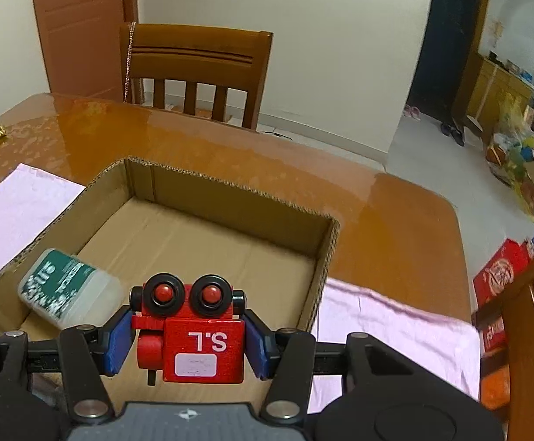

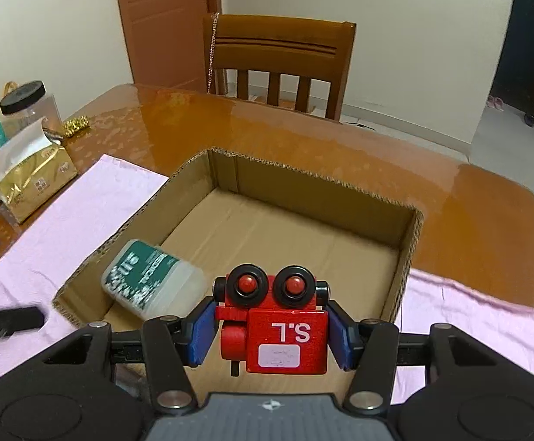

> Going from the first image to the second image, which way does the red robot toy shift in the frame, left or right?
Right
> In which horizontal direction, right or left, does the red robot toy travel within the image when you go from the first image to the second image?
Right
